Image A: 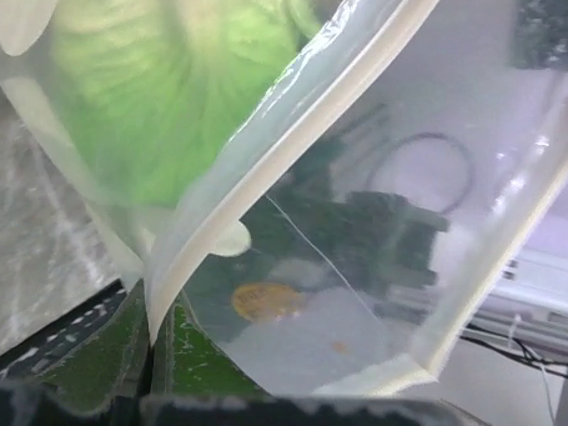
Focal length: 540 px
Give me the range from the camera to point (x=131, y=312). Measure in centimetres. 10.9 centimeters
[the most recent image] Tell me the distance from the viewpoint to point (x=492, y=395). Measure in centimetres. 86.2 centimeters
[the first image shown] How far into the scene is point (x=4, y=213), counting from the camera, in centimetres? 29.2 centimeters
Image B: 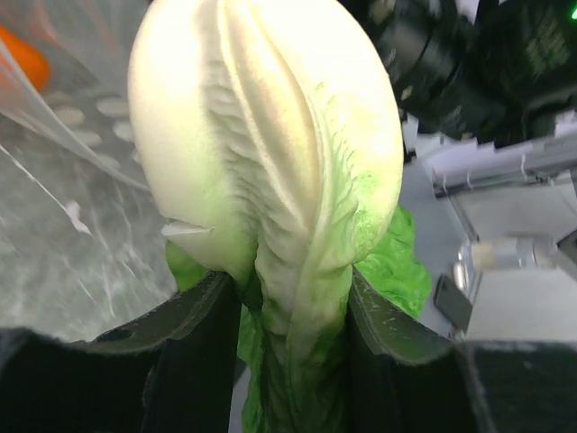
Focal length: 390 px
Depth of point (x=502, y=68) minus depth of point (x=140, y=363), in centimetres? 12.5 centimeters
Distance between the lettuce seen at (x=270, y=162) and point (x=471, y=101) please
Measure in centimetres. 15.8 centimeters
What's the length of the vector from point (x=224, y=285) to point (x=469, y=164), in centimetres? 80.4 centimeters
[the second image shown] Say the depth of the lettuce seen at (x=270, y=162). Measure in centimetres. 9.3 centimeters
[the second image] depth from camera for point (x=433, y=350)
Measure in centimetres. 6.4 centimeters
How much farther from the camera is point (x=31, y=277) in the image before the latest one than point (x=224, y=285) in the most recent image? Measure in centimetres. 20.6 centimeters
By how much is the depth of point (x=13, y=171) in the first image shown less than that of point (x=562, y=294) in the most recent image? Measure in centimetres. 61.2 centimeters
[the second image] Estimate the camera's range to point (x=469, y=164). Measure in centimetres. 79.7 centimeters
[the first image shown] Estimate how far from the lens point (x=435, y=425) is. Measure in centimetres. 3.4 centimeters
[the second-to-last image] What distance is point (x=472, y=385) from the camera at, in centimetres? 87.8 centimeters
